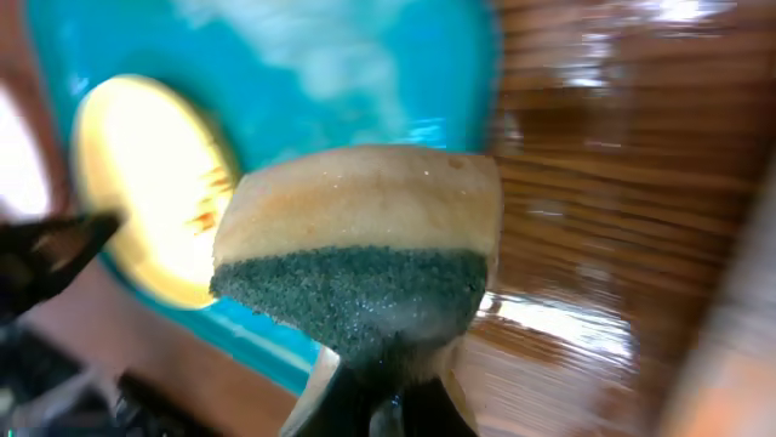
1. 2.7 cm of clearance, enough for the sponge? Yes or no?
No.
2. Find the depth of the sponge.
Around 7.5 cm.
